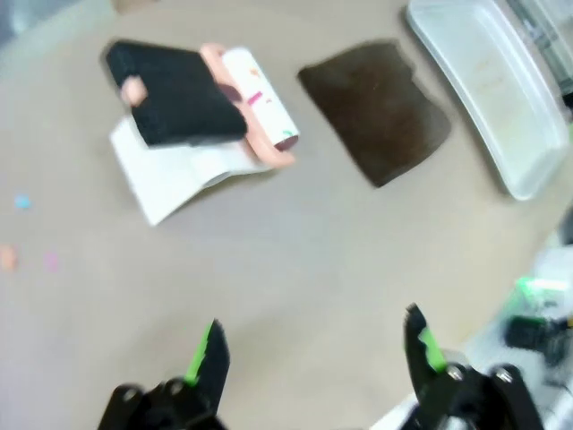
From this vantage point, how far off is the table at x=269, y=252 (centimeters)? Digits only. 32.2
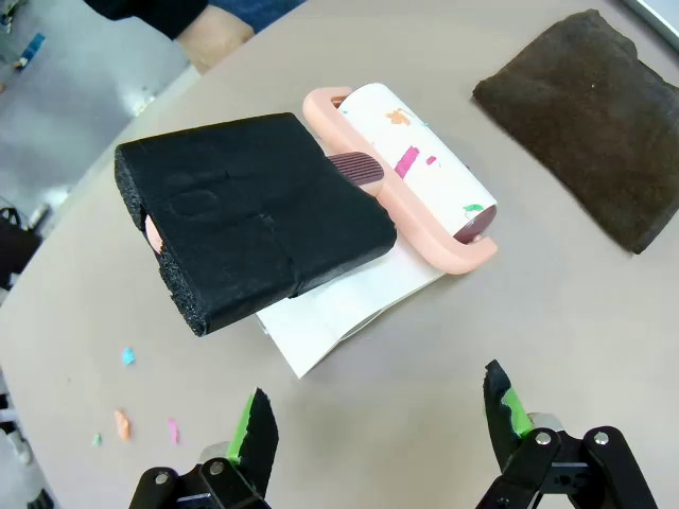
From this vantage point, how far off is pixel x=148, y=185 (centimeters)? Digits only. 11.8
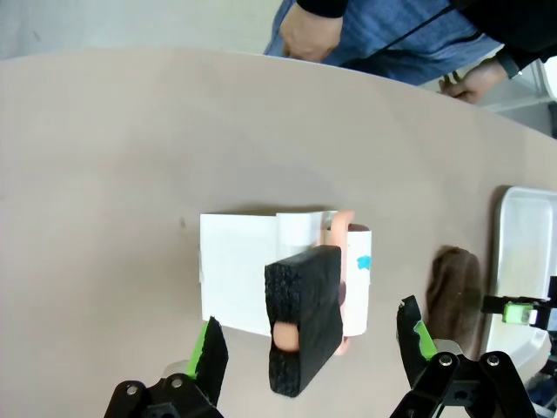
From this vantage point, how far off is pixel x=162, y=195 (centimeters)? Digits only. 27.5
